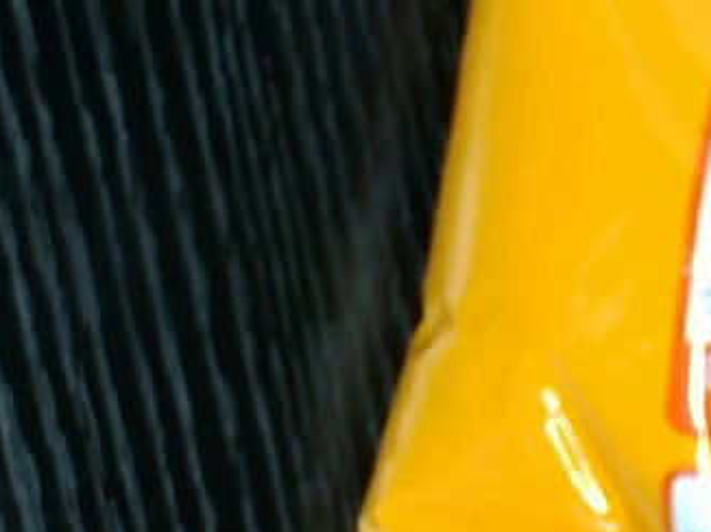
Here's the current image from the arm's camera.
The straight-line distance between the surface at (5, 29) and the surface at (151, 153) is 2.1 centimetres.
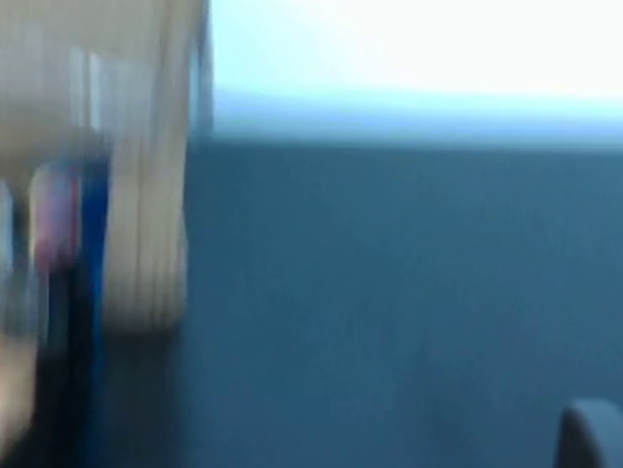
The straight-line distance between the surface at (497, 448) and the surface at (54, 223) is 22.9 centimetres.
